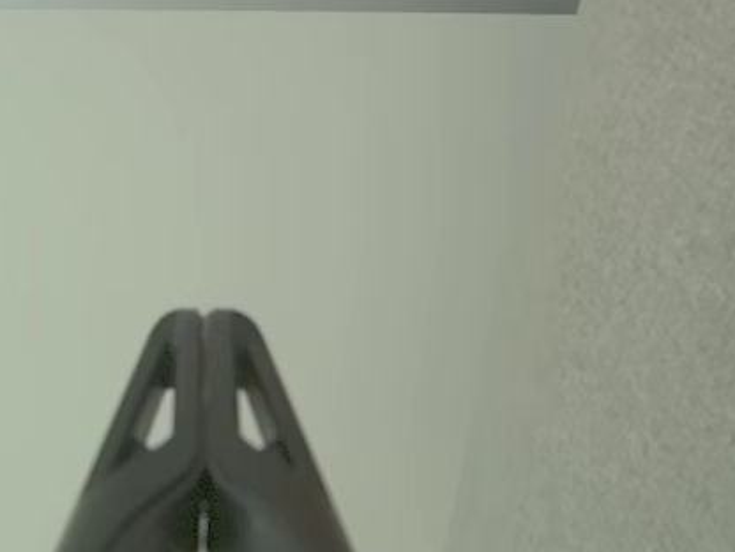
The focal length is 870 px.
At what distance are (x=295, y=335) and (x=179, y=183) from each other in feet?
0.661

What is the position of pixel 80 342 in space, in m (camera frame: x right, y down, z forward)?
(-0.288, 0.065, 0.830)

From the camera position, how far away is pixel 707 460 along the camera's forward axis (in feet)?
0.850

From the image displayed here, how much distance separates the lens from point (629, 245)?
312mm

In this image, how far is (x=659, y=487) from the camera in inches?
11.15

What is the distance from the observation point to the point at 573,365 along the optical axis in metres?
0.359

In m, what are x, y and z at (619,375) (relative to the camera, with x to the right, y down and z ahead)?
(0.084, 0.034, 0.315)

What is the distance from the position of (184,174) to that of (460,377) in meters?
0.358

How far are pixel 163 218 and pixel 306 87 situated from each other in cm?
17.5

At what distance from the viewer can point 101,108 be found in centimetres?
68.9

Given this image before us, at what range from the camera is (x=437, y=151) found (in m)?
0.756

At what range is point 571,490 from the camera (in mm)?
352

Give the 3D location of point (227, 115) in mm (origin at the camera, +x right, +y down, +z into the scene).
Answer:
(-118, -134, 709)

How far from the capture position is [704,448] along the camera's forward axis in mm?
261

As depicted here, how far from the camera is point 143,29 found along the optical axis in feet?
2.152
